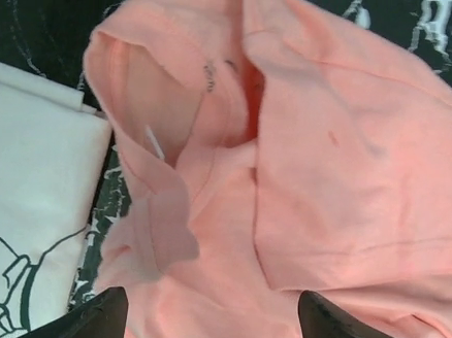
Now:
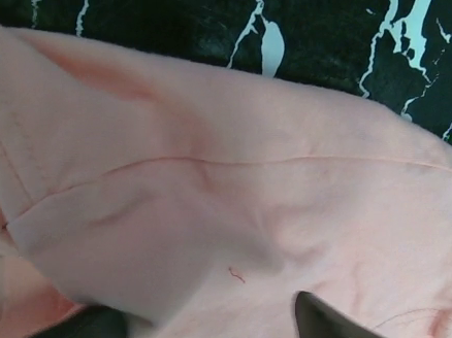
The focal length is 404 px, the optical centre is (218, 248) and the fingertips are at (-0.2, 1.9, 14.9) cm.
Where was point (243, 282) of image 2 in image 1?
[334, 145]
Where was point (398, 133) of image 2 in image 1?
[430, 77]
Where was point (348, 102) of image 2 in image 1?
[402, 51]
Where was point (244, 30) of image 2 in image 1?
[349, 8]
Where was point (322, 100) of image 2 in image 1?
[388, 44]
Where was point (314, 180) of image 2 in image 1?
[380, 89]
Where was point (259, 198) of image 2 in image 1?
[351, 96]
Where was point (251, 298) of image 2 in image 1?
[336, 166]
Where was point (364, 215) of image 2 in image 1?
[410, 128]
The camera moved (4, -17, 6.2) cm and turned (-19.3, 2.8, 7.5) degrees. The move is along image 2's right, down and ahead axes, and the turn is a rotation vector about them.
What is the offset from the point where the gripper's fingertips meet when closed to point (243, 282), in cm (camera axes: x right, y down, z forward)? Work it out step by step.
Same point in image 1: (334, 145)
Lens distortion: small
Without the rotation = (334, 145) rotated by (19.3, -2.8, -7.5) degrees = (304, -34)
Parallax in y = -34 − 282 = -316 px
Pixels from centre = -34 − 248 = -282 px
Depth = (focal length × move down − pixels from centre × move ahead) ÷ parallax = (404 × (-17) − (-282) × 6.2) ÷ (-316) = (-6868 − (-1748.4)) ÷ (-316) = -5119.6 ÷ (-316) = 16.2 cm
Right of the camera = (x − centre x) × depth ÷ focal length = (243 − 218) × 16.2 ÷ 404 = 1.0 cm
Down from the camera = (y − centre y) × depth ÷ focal length = (282 − 248) × 16.2 ÷ 404 = 1.4 cm
From the fingertips = (right, down, depth) − fingertips = (1.0, 1.4, 16.2) − (-0.2, 1.9, 14.9) = (1.2, -0.5, 1.3) cm
Would closing now pinch that exact spot? maybe
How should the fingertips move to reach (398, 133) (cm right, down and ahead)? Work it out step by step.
Same point in image 1: (430, 77)
Lens distortion: small
Without the rotation = (430, 77) rotated by (19.3, -2.8, -7.5) degrees = (416, -145)
Parallax in y = -145 − 133 = -278 px
Pixels from centre = -145 − 248 = -393 px
Depth = (focal length × move down − pixels from centre × move ahead) ÷ parallax = (404 × (-17) − (-393) × 6.2) ÷ (-278) = (-6868 − (-2436.6)) ÷ (-278) = -4431.4 ÷ (-278) = 15.9 cm
Right of the camera = (x − centre x) × depth ÷ focal length = (398 − 218) × 15.9 ÷ 404 = 7.1 cm
Down from the camera = (y − centre y) × depth ÷ focal length = (133 − 248) × 15.9 ÷ 404 = -4.5 cm
From the fingertips = (right, down, depth) − fingertips = (7.1, -4.5, 15.9) − (-0.2, 1.9, 14.9) = (7.3, -6.4, 1.0) cm
Would closing now pinch that exact spot? no
